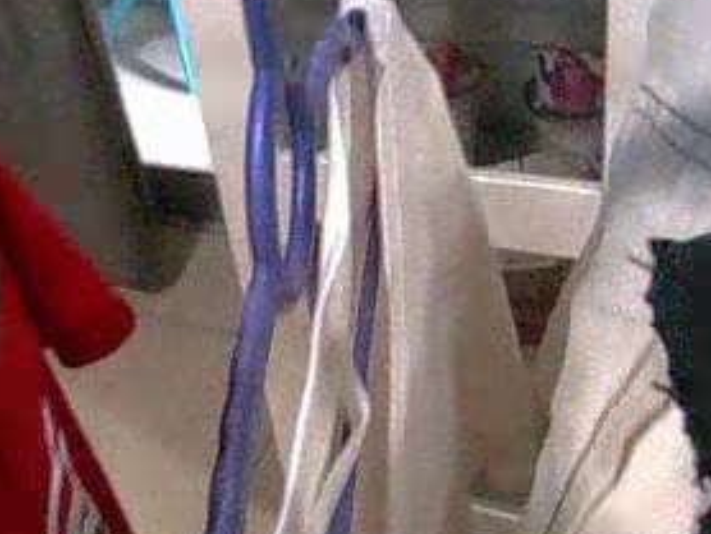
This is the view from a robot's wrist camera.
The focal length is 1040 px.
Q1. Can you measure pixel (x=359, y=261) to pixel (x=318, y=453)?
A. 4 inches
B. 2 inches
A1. B.

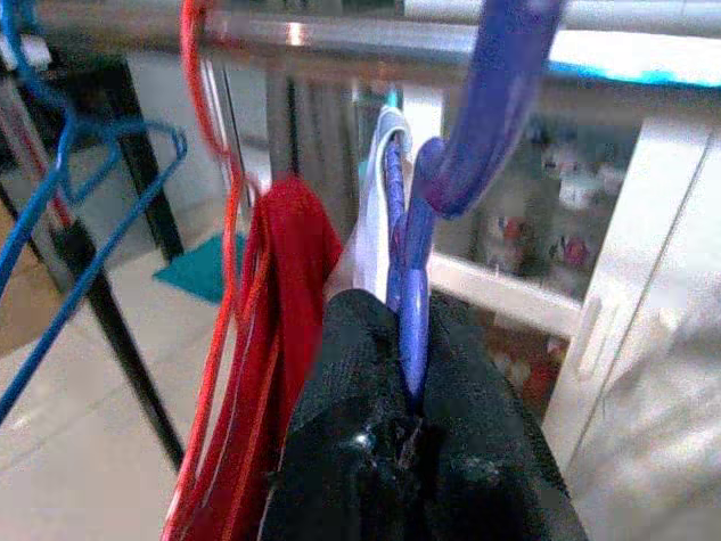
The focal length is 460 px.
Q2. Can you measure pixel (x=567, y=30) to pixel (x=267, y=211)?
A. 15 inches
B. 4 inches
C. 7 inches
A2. C.

